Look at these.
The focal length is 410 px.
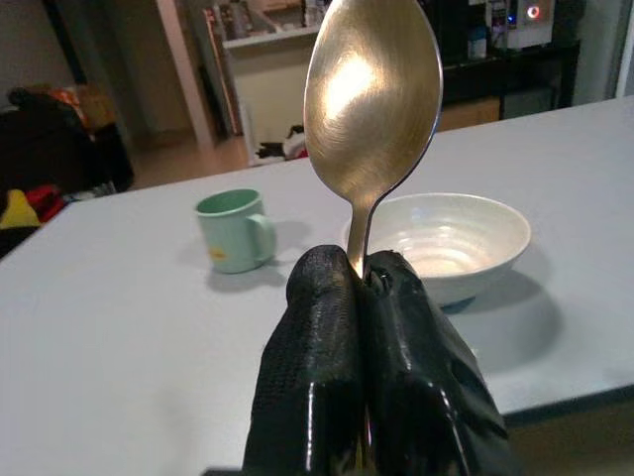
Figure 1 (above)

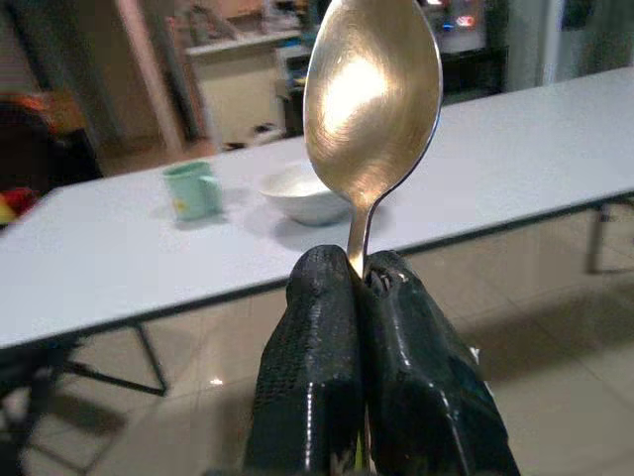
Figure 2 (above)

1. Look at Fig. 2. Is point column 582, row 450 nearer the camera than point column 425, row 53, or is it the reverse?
point column 425, row 53
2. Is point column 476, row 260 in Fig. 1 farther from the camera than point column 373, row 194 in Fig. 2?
yep
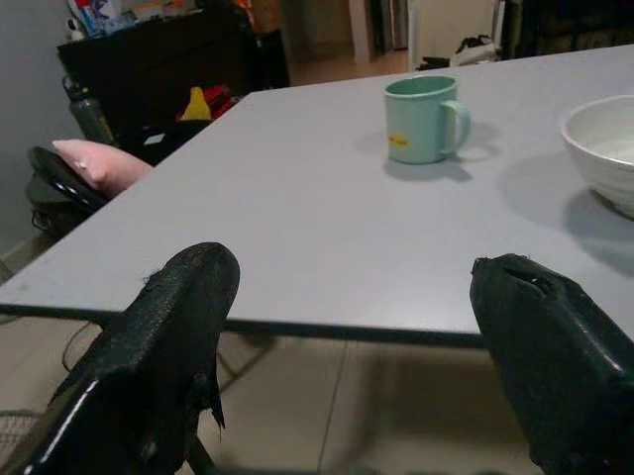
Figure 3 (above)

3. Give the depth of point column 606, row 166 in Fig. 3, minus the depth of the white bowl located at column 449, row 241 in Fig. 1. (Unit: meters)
-0.119 metres
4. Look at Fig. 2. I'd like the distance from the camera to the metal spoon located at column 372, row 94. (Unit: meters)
roughly 0.118 metres
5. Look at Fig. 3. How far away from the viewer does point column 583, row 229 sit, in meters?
roughly 0.307 metres
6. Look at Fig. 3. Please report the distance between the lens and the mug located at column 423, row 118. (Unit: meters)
roughly 0.412 metres
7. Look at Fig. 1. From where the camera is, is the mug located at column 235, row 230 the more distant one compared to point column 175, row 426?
yep
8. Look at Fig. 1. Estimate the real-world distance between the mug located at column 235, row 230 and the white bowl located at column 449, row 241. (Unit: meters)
roughly 0.222 metres
